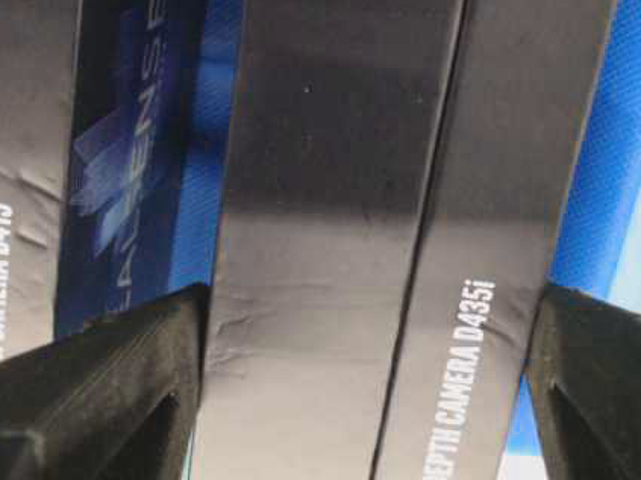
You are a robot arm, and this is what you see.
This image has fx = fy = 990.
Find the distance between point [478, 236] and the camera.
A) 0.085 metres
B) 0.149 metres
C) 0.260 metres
B
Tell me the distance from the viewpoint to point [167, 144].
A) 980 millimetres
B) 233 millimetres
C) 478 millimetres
B
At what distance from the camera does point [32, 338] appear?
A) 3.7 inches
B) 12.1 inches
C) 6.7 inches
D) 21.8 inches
C
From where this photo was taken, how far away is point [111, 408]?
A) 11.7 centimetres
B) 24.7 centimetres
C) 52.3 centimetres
A
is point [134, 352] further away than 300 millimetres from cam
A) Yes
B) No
B
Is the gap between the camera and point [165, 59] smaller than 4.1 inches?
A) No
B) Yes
A
